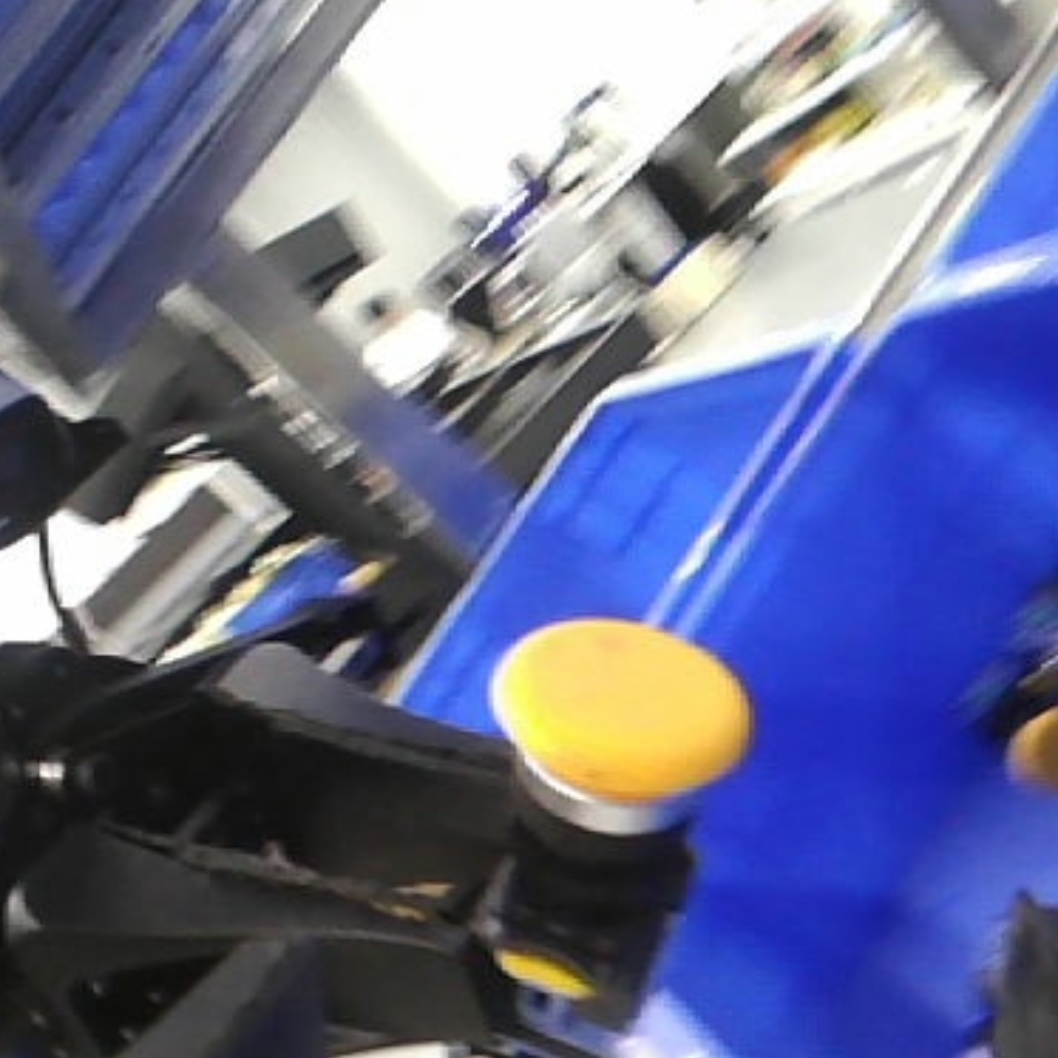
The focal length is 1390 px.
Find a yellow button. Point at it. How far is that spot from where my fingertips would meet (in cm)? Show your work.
Where the fingertips would meet: at (667, 1026), depth ≈ 11.7 cm
Yellow button: at (625, 710), depth ≈ 20.3 cm
Forward = object depth - fingertip depth = 20.3 - 11.7 = 8.6 cm
Right of the fingertips ≈ -0.4 cm
Down from the fingertips ≈ -2.2 cm
Straight-line distance = √(forward² + right² + down²) = √(8.6² + (-0.4)² + (-2.2)²) = 8.9 cm
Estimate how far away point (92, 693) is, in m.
0.26
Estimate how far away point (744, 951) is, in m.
0.63
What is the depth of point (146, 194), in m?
0.93
